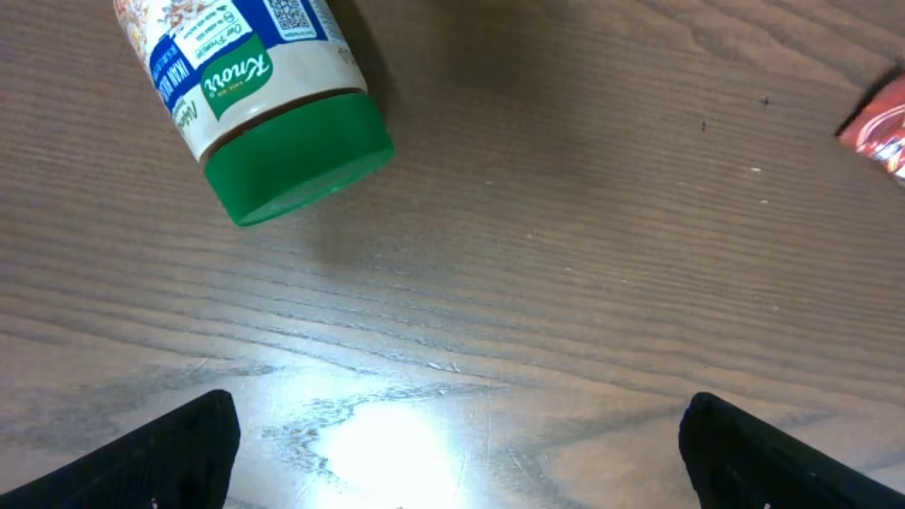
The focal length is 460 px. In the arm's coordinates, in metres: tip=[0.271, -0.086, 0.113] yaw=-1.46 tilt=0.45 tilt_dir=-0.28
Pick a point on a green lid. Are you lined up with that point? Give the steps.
Green lid: at (297, 157)
Going straight down, the gripper lands at: (405, 313)
Error right in the picture ≈ -0.039 m
Error up in the picture ≈ 0.062 m
Picture right, in the arm's axes = (cos(yaw), sin(yaw)) = (cos(-1.46), sin(-1.46)) = (0.111, -0.994)
Picture up, in the arm's axes = (-sin(yaw), cos(yaw)) = (0.994, 0.111)
Move = error right × picture right + error up × picture up = -0.039 × (0.111, -0.994) + 0.062 × (0.994, 0.111) = (0.057, 0.046) m
Target = tip + move = (0.271, -0.086) + (0.057, 0.046) = (0.328, -0.040) m
Distance to move = √(0.057² + 0.046²) = 0.073 m
Lined up (within 0.02 m)? 0.073 ≥ 0.02, so no
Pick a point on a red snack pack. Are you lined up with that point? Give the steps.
Red snack pack: at (871, 133)
Going straight down, the gripper lands at: (405, 313)
Error right in the picture ≈ 0.251 m
Error up in the picture ≈ 0.096 m
Picture right, in the arm's axes = (cos(yaw), sin(yaw)) = (cos(-1.46), sin(-1.46)) = (0.111, -0.994)
Picture up, in the arm's axes = (-sin(yaw), cos(yaw)) = (0.994, 0.111)
Move = error right × picture right + error up × picture up = 0.251 × (0.111, -0.994) + 0.096 × (0.994, 0.111) = (0.123, -0.239) m
Target = tip + move = (0.271, -0.086) + (0.123, -0.239) = (0.394, -0.325) m
Distance to move = √(0.123² + (-0.239)²) = 0.269 m
Lined up (within 0.02 m)? 0.269 ≥ 0.02, so no
